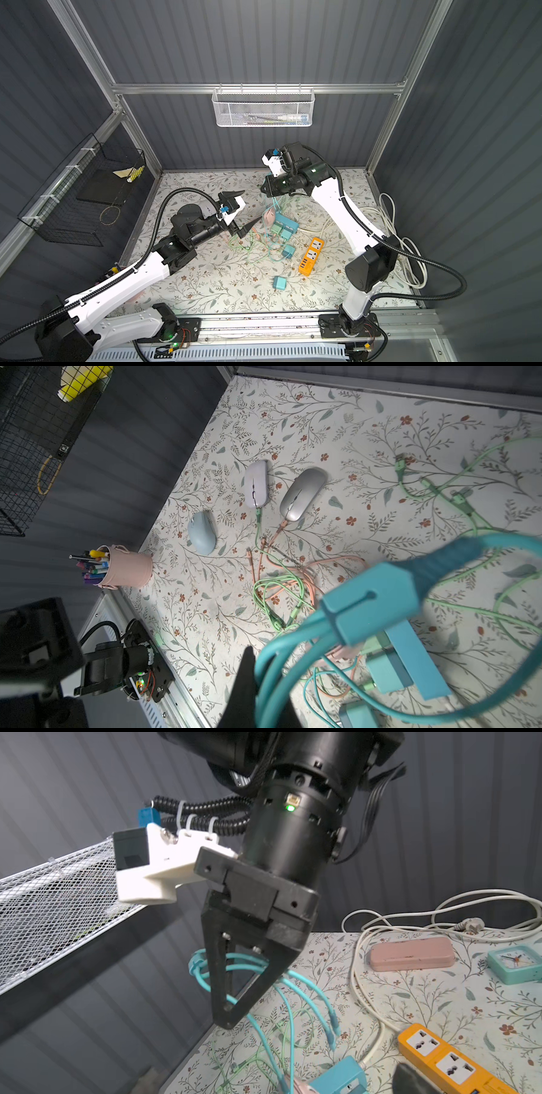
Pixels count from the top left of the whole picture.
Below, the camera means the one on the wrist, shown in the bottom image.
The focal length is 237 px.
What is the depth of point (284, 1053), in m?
0.487
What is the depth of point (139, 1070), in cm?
53.1
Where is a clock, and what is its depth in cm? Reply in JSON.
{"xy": [517, 964], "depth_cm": 41.8}
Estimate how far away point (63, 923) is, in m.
0.345
